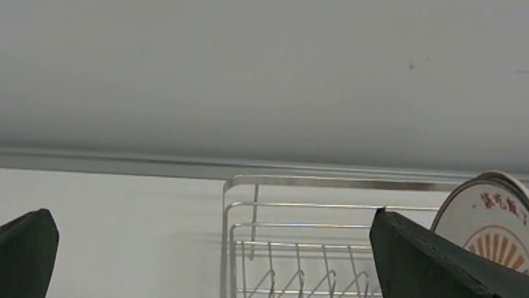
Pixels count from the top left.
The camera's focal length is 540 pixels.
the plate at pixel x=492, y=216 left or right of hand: right
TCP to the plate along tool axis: 174 millimetres
